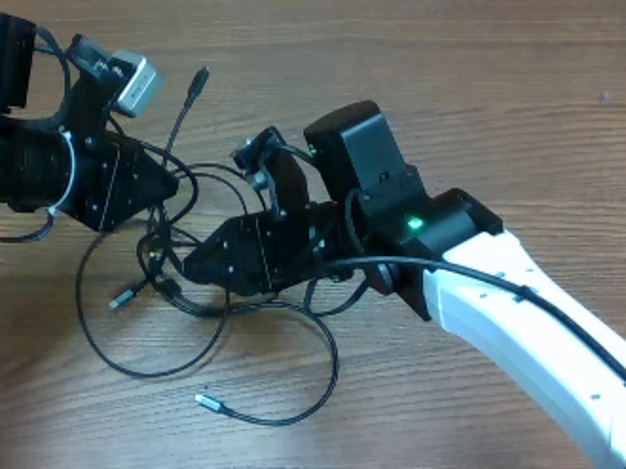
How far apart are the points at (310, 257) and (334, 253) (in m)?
0.02
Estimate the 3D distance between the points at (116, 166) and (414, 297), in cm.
22.6
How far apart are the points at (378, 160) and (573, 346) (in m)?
0.20
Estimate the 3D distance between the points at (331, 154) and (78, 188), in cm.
18.7
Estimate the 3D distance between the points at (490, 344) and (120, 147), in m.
0.28
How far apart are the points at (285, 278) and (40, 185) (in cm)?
22.1
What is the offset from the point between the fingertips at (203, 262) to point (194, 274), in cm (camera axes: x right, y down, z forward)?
-0.9, 0.9, -2.5
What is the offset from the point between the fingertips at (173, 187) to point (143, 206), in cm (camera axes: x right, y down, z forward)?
-2.4, 1.7, -2.8
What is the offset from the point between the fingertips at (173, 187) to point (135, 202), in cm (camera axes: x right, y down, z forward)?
-2.9, 1.4, -3.6
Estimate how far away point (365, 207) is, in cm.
62.6
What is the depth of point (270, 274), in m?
0.69
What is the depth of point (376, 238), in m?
0.60
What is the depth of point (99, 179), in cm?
62.8
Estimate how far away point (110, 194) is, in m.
0.62
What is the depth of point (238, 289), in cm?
72.0
